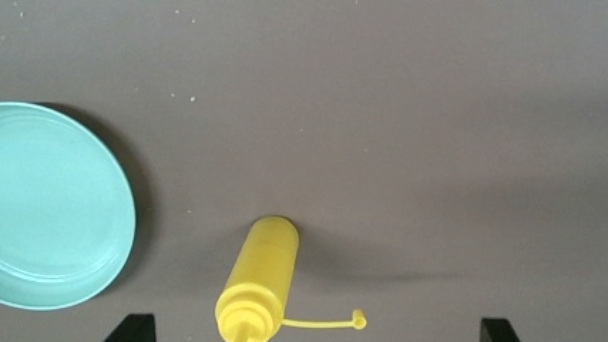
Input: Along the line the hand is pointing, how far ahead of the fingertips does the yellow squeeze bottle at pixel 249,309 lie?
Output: The yellow squeeze bottle at pixel 249,309 is 0.203 meters ahead.
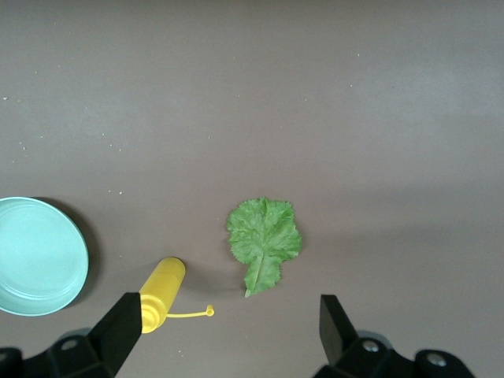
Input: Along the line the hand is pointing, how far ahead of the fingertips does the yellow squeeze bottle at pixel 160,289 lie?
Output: The yellow squeeze bottle at pixel 160,289 is 0.231 meters ahead.
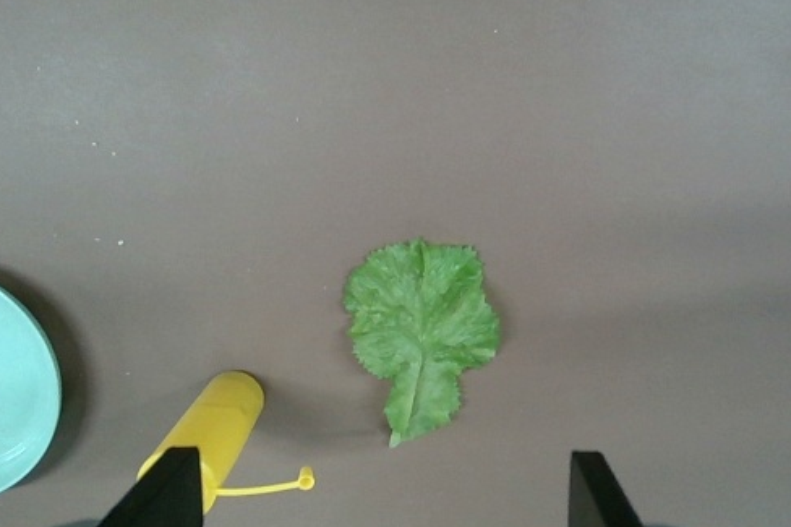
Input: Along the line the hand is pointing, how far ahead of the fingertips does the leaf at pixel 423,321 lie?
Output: The leaf at pixel 423,321 is 0.325 meters ahead.
